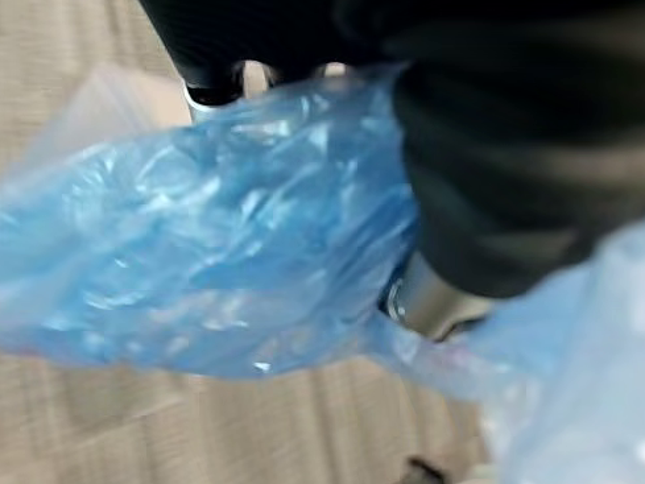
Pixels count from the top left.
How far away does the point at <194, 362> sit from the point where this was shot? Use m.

0.120 m

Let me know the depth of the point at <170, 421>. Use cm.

57.7 cm

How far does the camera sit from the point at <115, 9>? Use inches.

23.5 in

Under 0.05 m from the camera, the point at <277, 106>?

nope

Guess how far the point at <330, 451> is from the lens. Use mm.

732 mm

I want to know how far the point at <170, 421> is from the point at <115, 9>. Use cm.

55.9 cm

